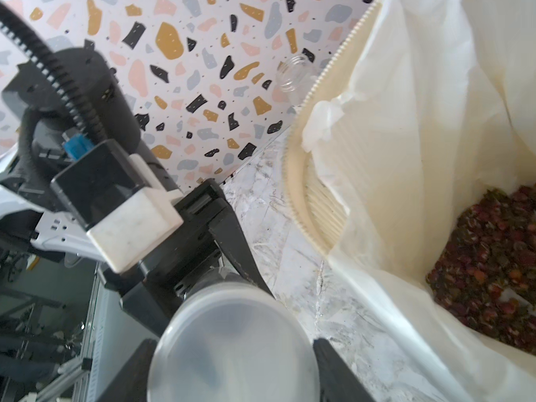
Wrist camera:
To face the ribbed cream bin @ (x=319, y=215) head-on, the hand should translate 4.4 cm to the right and 1.8 cm up.
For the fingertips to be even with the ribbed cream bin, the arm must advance 6.3 cm.
